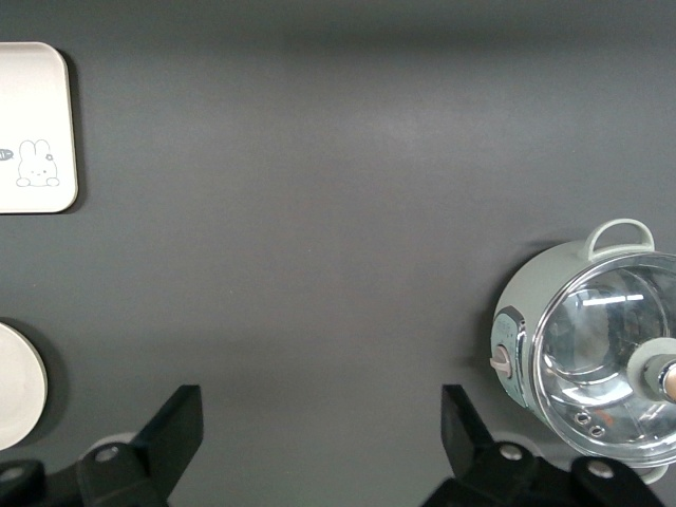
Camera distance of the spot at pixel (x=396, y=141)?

about 55.2 cm

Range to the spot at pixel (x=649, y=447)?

about 46.3 cm

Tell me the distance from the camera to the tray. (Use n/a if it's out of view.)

about 55.4 cm

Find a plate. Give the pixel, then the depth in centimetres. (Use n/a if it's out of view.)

(x=13, y=386), 59.3 cm

